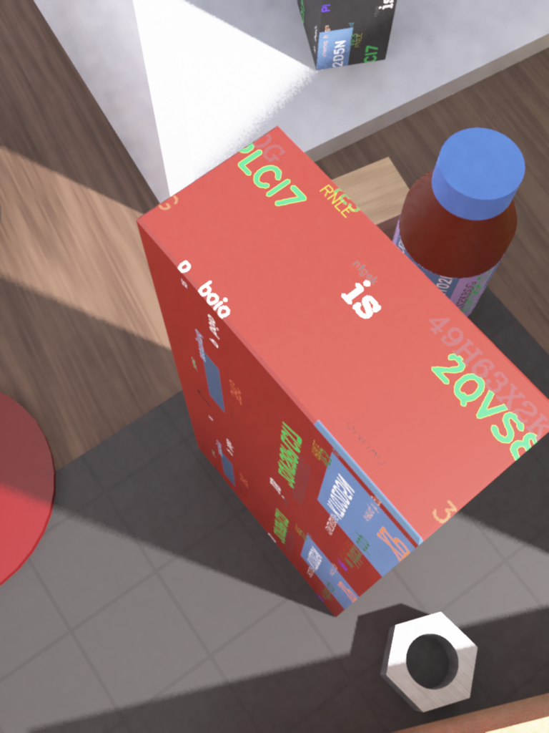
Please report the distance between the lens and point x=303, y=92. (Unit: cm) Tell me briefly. Point x=303, y=92 sits about 40.9 centimetres away.
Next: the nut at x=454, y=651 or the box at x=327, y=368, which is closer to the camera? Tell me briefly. The nearer one is the box.
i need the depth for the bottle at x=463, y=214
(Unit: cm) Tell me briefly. Estimated at 28.4 centimetres.
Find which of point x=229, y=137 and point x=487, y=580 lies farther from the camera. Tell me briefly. Point x=229, y=137.
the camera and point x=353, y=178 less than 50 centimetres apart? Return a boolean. True
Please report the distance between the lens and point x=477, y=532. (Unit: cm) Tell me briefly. Roughly 34.0 centimetres from the viewpoint.
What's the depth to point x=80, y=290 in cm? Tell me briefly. Roughly 38.0 centimetres from the viewpoint.
